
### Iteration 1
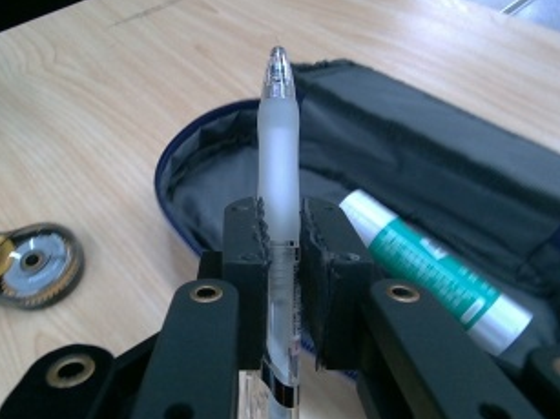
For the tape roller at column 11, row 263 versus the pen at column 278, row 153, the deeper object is the tape roller.

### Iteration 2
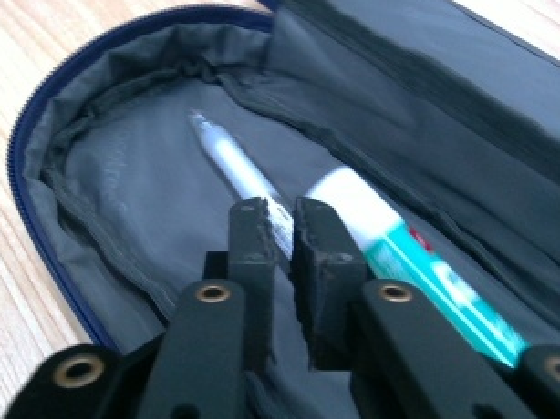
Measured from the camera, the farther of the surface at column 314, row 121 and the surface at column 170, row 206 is the surface at column 314, row 121.
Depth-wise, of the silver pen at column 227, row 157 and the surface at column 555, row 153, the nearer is the surface at column 555, row 153.
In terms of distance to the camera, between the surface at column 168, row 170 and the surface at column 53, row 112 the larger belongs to the surface at column 168, row 170.
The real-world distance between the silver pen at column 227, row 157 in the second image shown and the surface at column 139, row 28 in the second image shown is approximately 58 mm.
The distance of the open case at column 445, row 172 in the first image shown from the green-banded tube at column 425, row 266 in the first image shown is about 54 mm.
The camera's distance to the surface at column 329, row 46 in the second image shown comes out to 149 mm.
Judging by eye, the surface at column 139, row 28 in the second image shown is 142 mm from the camera.
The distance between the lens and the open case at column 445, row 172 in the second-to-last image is 211 mm.
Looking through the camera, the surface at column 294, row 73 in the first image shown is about 250 mm away.
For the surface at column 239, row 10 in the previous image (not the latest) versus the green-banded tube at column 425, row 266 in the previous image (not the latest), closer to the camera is the green-banded tube at column 425, row 266 in the previous image (not the latest).
